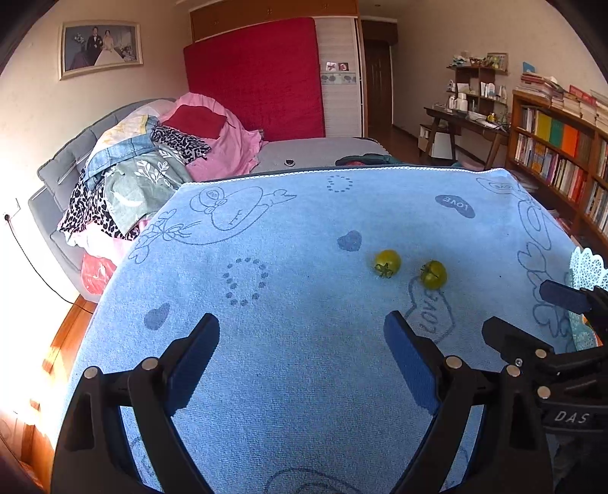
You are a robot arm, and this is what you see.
The bed at pixel (327, 154) is how far from the camera in cm?
165.3
The blue towel at pixel (304, 361) is how far from the camera in cm?
17.6
Point (195, 106) is how far from the camera in cm?
148.8
Point (417, 365) is how far from the camera in cm?
7.4
